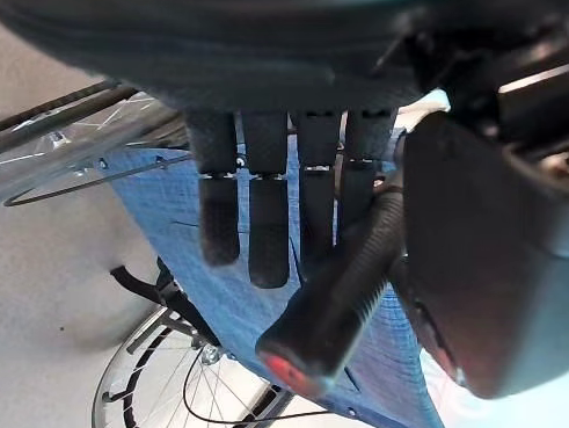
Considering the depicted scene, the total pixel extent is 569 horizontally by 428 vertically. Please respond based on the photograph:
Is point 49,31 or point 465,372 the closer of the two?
point 49,31

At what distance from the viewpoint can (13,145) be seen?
30.8 centimetres

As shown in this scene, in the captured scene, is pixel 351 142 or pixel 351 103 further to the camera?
pixel 351 142

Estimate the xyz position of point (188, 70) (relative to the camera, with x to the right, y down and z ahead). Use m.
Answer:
(-0.015, -0.022, 0.057)

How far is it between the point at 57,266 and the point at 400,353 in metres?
0.67

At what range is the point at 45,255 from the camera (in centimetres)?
68.9

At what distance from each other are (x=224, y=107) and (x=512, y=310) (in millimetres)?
65

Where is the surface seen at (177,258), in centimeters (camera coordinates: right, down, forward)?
(-15.5, 6.4, 52.6)

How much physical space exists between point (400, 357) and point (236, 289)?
0.23 m

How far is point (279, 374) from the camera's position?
10.4cm

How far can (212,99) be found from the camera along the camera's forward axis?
67 millimetres

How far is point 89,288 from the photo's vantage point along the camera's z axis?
754 mm

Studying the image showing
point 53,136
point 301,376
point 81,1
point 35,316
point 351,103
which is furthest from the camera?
point 35,316

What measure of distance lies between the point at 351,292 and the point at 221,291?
424 millimetres

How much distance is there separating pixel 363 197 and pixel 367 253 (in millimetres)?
24

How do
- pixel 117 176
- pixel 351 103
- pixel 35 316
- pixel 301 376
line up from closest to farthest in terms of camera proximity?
1. pixel 351 103
2. pixel 301 376
3. pixel 117 176
4. pixel 35 316

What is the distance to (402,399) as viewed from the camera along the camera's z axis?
37.0 cm

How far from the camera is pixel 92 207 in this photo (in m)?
0.75

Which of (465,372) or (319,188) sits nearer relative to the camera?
(465,372)

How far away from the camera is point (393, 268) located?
12.1 centimetres

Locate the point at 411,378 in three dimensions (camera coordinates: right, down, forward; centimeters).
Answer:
(12.6, 16.2, 33.5)

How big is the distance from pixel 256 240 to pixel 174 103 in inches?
3.22

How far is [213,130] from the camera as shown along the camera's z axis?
0.378ft
